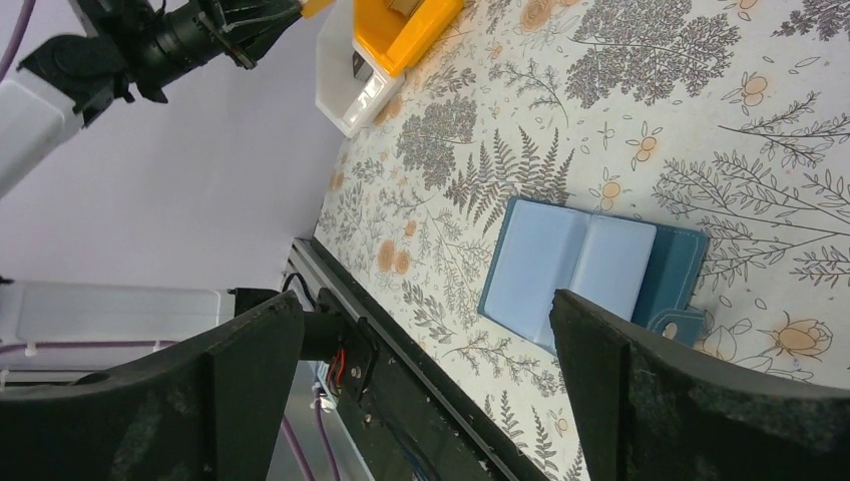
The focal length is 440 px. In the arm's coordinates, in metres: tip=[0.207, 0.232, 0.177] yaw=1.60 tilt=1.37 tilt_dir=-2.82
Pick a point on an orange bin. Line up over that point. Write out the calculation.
Orange bin: at (397, 37)
Where the gripper would land: (675, 336)
Gap right in the image: about -0.220 m
Gap up in the image: about 0.364 m
Image right, in the arm's axes = (cos(yaw), sin(yaw)) = (cos(1.60), sin(1.60)) = (-0.029, 1.000)
Image up, in the arm's axes = (-sin(yaw), cos(yaw)) = (-1.000, -0.029)
Move = gap right * image right + gap up * image up = -0.220 * (-0.029, 1.000) + 0.364 * (-1.000, -0.029) = (-0.358, -0.231) m
New position = tip + move = (0.207, 0.232) + (-0.358, -0.231) = (-0.151, 0.001) m
Distance to move = sqrt((-0.358)^2 + (-0.231)^2) = 0.426 m
Lined up before the move (within 0.02 m)? 0.426 >= 0.02, so no
